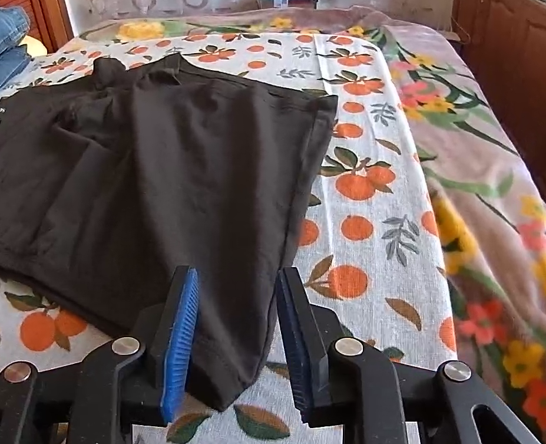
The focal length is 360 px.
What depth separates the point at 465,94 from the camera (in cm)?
87.5

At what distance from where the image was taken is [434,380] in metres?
0.073

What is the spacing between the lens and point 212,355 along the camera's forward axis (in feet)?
0.496

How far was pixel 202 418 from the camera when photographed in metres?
0.142

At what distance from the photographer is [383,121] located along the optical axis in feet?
0.954

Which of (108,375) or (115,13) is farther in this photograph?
(115,13)

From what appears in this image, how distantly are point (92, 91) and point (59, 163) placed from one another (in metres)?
0.126

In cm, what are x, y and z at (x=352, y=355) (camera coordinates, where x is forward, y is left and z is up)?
(7.8, -1.9, -3.1)

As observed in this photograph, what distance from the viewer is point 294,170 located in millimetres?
245

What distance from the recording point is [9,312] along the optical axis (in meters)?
0.173

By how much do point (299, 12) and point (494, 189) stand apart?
106.9cm

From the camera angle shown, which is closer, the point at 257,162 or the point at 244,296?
the point at 244,296

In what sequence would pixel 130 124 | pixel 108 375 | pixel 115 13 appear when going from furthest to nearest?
pixel 115 13, pixel 130 124, pixel 108 375

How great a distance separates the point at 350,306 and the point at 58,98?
373 millimetres

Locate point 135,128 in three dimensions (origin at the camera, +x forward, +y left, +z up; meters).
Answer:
(0.266, 0.109, 0.073)

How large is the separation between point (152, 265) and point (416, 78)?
974 mm

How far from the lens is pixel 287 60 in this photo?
14.83 inches

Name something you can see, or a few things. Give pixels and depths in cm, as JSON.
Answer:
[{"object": "dark pants", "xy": [133, 168], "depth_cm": 24.2}, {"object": "bed", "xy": [363, 233], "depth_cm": 21.2}]
